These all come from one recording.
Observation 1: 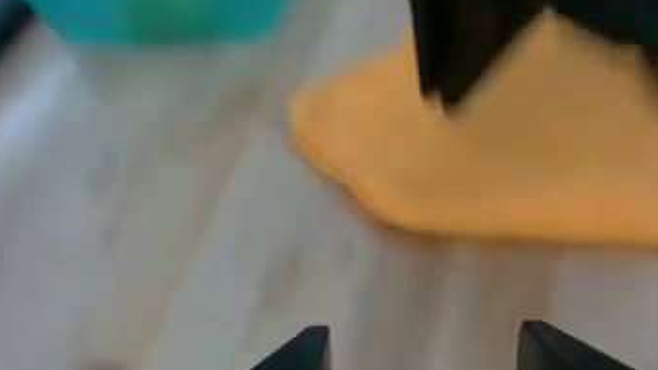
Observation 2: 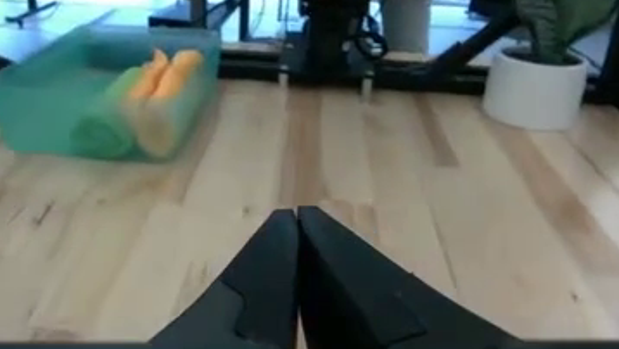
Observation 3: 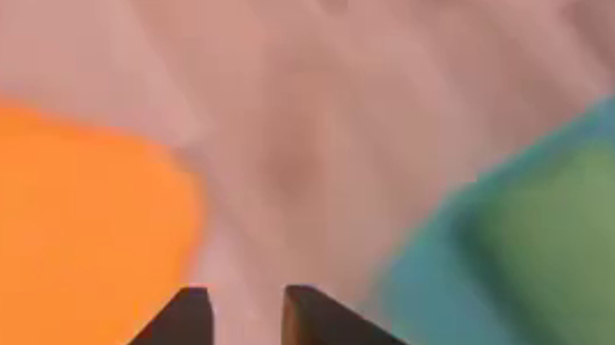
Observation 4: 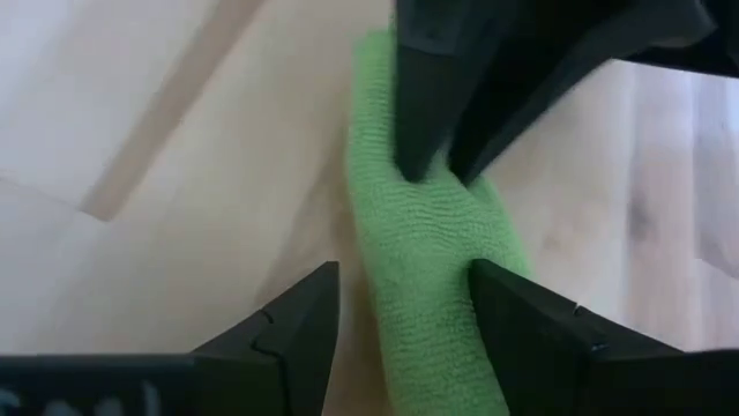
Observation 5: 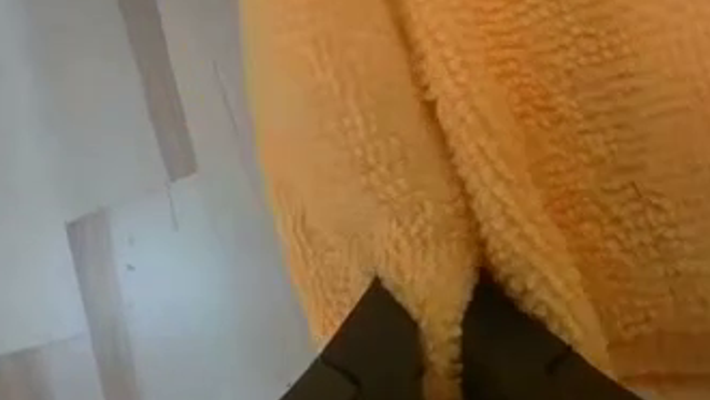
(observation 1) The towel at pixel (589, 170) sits 27.0 cm from the camera.
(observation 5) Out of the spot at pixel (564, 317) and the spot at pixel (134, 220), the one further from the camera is the spot at pixel (134, 220).
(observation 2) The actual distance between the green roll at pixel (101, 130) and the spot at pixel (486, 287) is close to 33.5 cm.
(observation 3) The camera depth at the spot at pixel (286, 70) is 32.1 cm.
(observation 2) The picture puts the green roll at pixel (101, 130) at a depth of 48.1 cm.
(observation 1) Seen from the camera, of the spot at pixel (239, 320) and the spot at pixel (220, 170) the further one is the spot at pixel (220, 170).
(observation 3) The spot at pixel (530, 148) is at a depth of 34.7 cm.
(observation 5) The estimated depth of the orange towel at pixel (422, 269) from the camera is 8.8 cm.
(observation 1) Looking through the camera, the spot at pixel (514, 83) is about 31.9 cm away.
